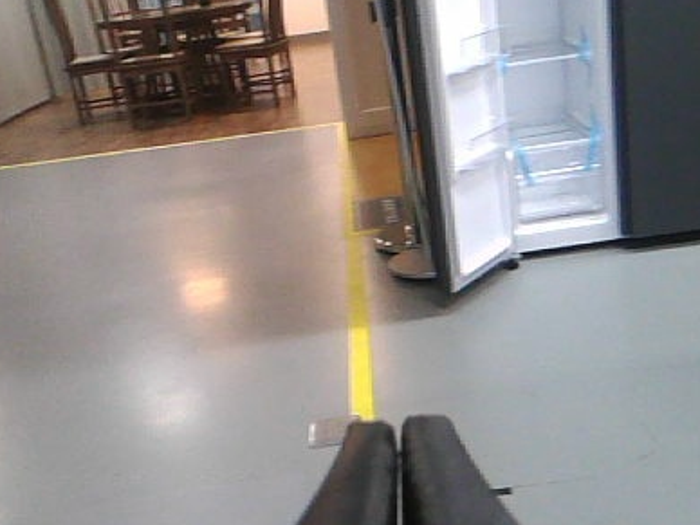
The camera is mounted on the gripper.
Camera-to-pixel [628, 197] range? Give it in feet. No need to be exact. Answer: 9 feet.
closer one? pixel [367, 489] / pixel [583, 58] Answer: Pixel [367, 489].
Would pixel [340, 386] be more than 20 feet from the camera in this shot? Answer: No.
